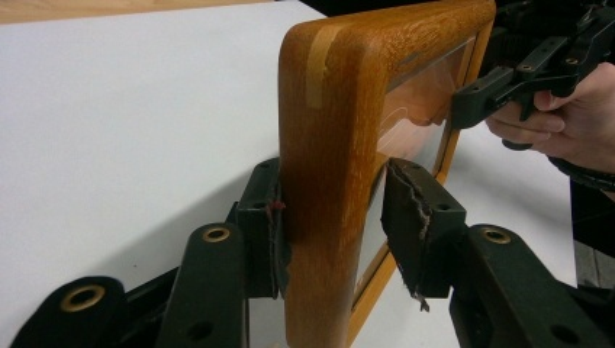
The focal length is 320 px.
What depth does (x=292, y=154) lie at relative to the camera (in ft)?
0.262

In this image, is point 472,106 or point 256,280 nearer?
point 256,280

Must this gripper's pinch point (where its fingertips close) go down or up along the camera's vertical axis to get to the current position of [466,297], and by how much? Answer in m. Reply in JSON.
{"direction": "down", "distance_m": 0.021}

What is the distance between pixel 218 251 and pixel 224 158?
0.546 ft

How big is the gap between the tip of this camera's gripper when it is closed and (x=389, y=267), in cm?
8.7

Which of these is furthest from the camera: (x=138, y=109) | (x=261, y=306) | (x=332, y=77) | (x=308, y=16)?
(x=308, y=16)

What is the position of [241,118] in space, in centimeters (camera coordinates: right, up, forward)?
(-5.4, 4.6, 26.3)

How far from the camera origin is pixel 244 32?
1.285ft

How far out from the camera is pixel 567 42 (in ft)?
0.636

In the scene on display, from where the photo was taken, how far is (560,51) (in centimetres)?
19.2

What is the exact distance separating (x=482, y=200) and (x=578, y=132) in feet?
0.289

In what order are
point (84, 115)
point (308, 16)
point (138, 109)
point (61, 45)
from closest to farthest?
point (84, 115) → point (138, 109) → point (61, 45) → point (308, 16)

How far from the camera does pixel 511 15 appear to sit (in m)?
0.232

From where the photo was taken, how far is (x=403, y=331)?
0.563 ft

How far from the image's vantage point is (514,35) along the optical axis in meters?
0.226

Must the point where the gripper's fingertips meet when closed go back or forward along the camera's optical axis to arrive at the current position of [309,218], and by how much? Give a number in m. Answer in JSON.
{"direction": "back", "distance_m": 0.028}

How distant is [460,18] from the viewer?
0.117 meters

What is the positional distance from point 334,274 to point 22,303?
5.30 inches

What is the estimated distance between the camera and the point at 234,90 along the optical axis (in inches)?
11.41

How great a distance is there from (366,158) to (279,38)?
0.385 m

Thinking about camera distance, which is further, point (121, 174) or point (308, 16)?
point (308, 16)

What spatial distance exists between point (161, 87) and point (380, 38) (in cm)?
24.2

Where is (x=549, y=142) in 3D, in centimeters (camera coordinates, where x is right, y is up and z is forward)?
(20.7, 2.6, 26.5)

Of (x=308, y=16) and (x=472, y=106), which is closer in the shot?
(x=472, y=106)

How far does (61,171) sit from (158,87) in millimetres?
109

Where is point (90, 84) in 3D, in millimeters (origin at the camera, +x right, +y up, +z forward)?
(-164, 67, 237)

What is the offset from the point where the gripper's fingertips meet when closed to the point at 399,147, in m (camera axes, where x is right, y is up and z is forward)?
(0.023, 0.016, 0.001)
